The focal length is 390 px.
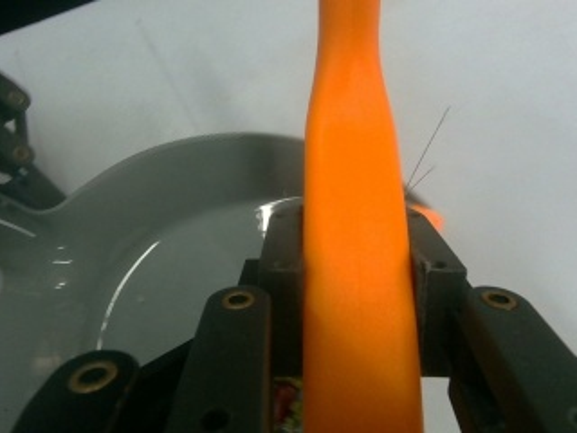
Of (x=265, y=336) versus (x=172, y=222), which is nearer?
(x=265, y=336)

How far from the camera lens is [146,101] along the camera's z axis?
258 mm

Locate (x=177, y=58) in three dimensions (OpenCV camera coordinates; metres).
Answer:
(-0.076, -0.109, 0.274)

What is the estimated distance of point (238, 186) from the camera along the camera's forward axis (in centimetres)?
19.4

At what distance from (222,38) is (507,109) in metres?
0.193

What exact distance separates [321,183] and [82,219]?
4.95 inches

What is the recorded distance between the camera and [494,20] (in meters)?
0.248

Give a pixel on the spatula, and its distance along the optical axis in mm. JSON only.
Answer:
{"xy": [352, 181], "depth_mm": 90}

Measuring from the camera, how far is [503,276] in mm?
167

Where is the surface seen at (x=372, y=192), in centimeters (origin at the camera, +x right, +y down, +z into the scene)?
(1.9, -0.6, 8.8)

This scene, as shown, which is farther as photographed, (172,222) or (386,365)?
(172,222)

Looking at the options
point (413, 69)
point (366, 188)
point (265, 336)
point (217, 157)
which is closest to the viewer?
point (265, 336)

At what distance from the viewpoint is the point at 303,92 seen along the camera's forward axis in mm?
241

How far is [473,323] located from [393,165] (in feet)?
0.135

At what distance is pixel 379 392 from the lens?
71 mm

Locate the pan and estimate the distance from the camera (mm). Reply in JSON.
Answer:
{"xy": [152, 244], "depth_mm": 201}

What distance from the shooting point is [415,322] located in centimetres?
7.7

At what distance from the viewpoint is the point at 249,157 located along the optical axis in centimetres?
18.4

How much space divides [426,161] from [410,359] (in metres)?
0.149
